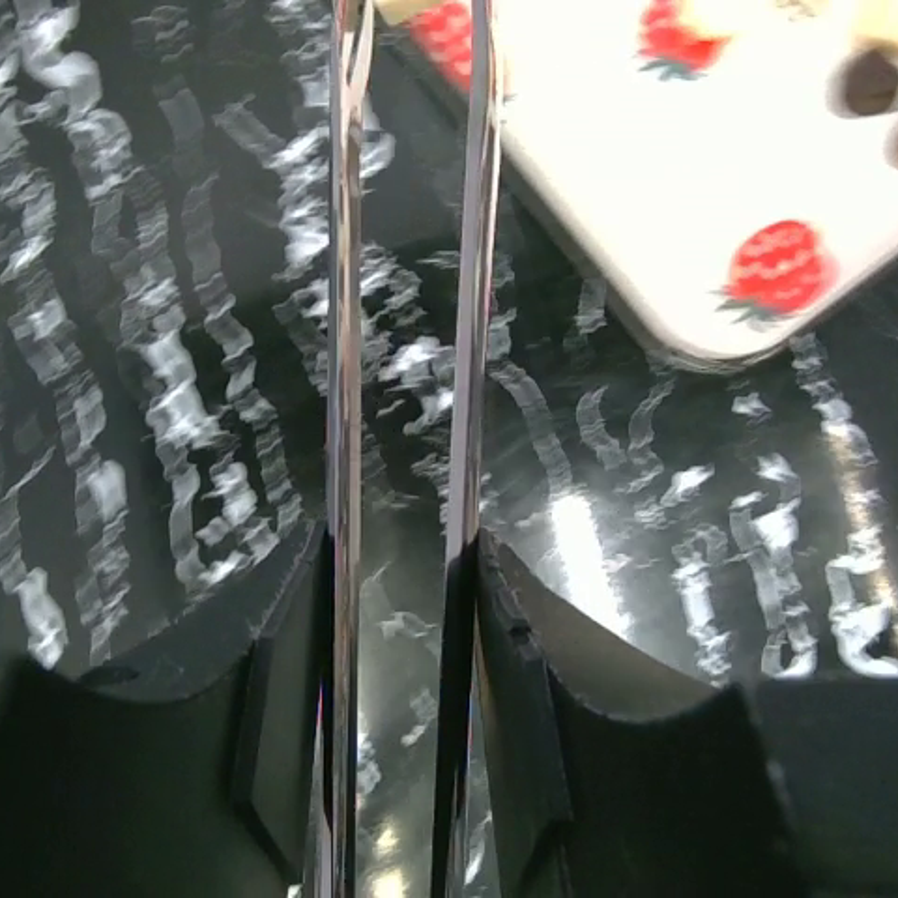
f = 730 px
Query: Where does the tray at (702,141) sit laterally compared with the fingertips in millimeters?
Result: It comes to 146 millimetres to the right.
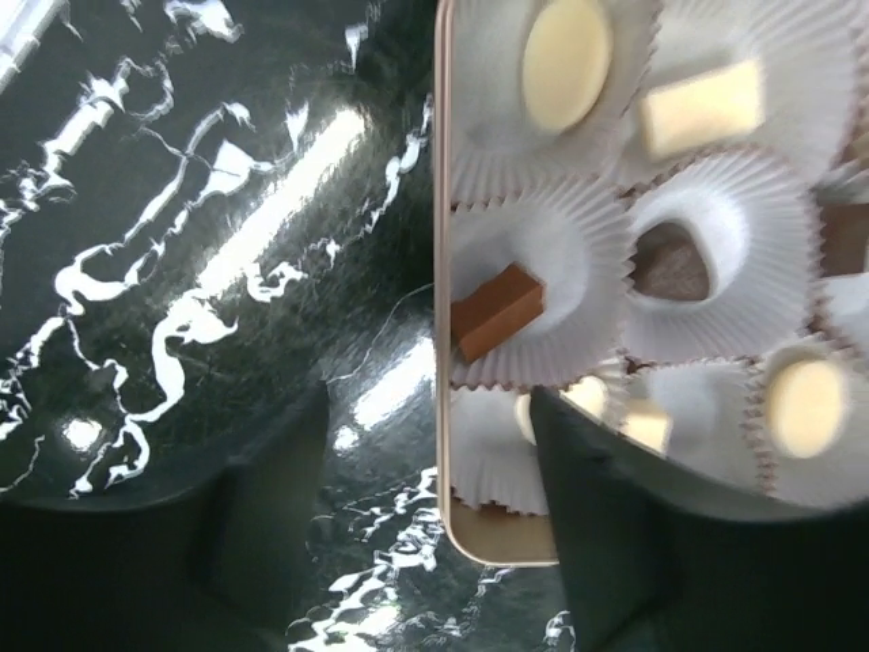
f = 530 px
Query: Where does the chocolate at (505,304) sit laterally compared with the fingertips in millimeters?
Result: It comes to 25 millimetres to the right.
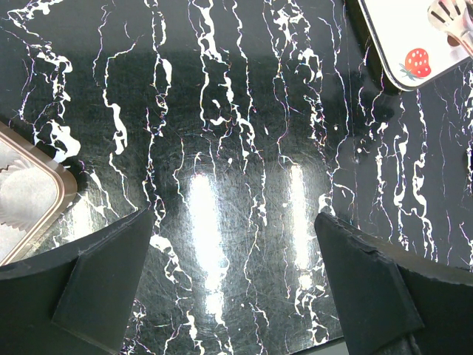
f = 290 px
Query: Where does the white strawberry-print tray at (416,52) sit laterally compared with the fingertips in millimeters?
Result: It comes to 267 millimetres to the right.
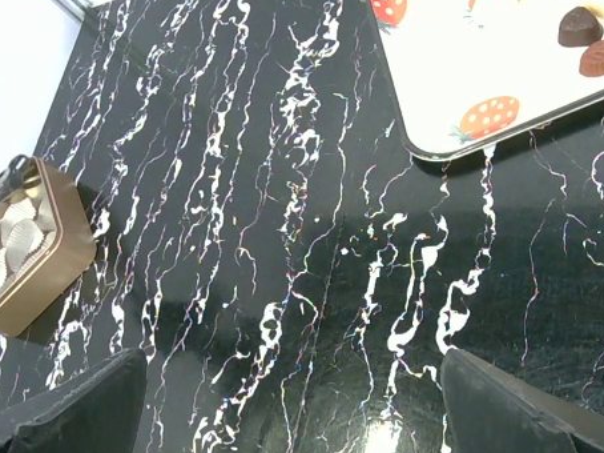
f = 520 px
Query: Where does the tray at (474,55) sit laterally compared with the fingertips in millimeters?
Result: It comes to 164 millimetres to the right.
